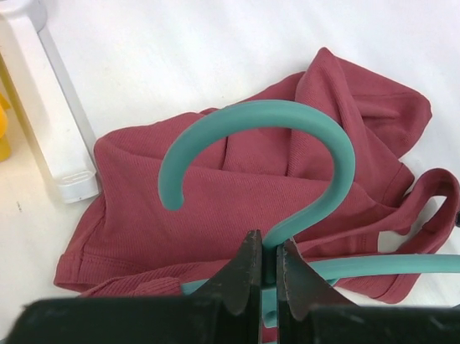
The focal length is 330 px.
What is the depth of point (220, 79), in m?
0.319
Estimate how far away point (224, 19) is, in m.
0.340
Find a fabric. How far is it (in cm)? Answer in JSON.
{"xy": [131, 247], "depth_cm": 22.9}
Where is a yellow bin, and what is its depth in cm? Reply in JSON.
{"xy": [3, 151], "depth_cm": 23.5}
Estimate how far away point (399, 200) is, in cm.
32.6
